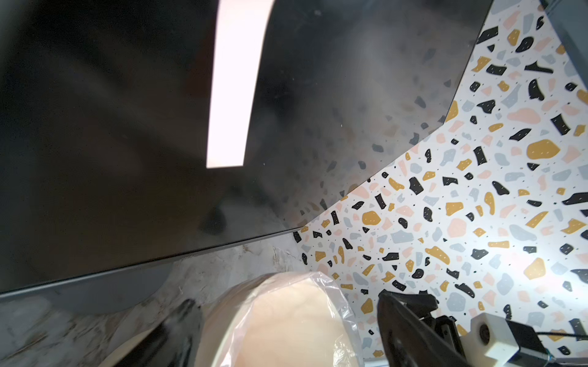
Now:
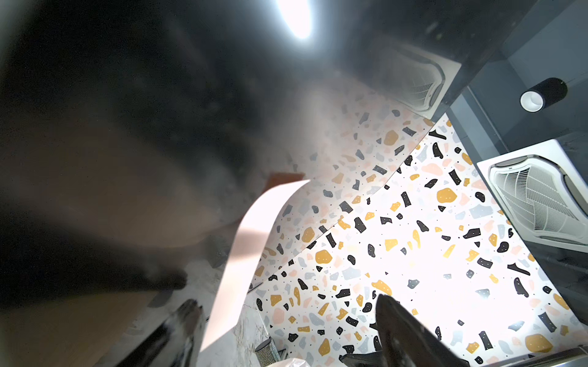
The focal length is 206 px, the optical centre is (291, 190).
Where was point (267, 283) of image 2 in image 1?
[312, 239]
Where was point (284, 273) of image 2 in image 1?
[329, 232]
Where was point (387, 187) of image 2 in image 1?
[455, 142]
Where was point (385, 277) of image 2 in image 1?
[443, 244]
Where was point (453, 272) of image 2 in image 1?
[540, 245]
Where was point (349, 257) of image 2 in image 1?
[400, 220]
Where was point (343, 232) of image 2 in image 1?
[395, 193]
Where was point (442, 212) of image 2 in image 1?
[532, 170]
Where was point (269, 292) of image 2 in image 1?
[313, 248]
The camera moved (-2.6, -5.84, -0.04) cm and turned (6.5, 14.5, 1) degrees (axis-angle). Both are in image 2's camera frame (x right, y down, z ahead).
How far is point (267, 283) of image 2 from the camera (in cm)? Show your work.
In image 1: (312, 239)
Lens distortion: small, but non-square pixels can throw off triangulation
Estimated depth ≈ 82.9 cm
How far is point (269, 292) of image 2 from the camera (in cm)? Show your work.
In image 1: (313, 248)
Lens distortion: small, but non-square pixels can throw off triangulation
Estimated depth ≈ 82.4 cm
